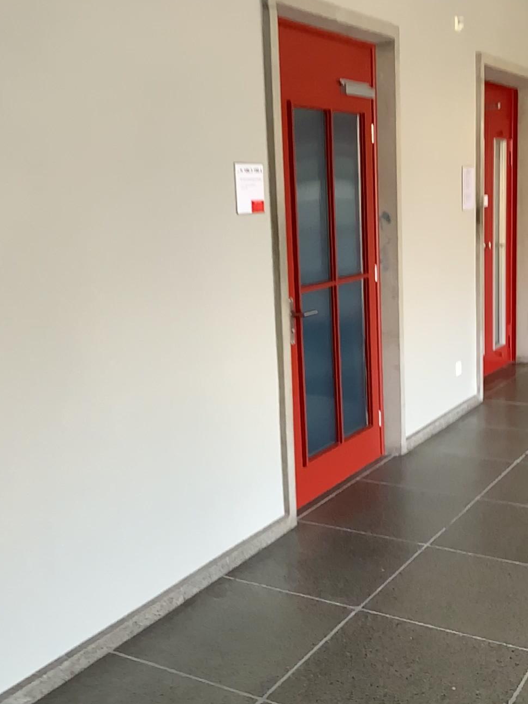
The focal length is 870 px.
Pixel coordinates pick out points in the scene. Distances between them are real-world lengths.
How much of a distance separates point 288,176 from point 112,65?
4.01 ft

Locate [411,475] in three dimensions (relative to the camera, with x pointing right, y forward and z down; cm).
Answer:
(82, 487, 69)

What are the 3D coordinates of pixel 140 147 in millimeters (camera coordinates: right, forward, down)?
(-447, 3172, -742)

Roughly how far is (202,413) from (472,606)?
130cm

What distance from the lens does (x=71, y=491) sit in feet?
9.78

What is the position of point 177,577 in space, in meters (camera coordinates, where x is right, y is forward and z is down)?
(-0.34, 3.48, 0.89)

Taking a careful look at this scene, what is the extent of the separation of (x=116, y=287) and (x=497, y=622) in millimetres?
1828

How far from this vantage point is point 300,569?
369 cm

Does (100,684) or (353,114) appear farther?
(353,114)

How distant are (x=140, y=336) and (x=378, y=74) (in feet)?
7.98

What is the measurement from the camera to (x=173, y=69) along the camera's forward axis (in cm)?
331

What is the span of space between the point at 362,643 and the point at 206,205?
1.79m

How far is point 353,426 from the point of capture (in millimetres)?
4933

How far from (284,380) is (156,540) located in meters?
1.07

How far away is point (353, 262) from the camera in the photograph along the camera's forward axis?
4.86 m

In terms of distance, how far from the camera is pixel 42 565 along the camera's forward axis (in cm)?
289

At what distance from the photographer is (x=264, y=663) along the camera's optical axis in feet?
9.69

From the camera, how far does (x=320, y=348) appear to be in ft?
14.9

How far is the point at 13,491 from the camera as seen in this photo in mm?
2763
